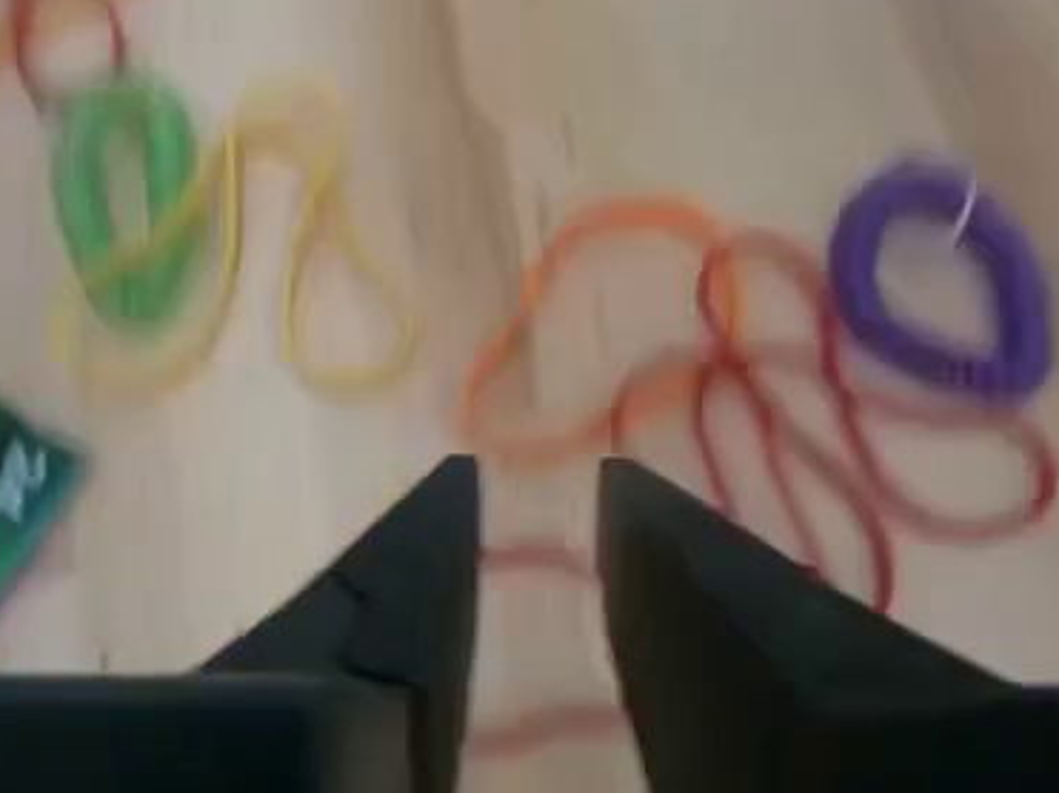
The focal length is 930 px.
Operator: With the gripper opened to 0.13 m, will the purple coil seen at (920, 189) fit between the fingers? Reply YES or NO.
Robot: YES
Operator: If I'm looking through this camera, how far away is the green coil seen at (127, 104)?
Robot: 21.5 cm
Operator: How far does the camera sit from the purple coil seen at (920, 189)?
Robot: 21.0 cm
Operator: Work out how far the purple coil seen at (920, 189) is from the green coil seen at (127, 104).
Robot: 18.4 cm
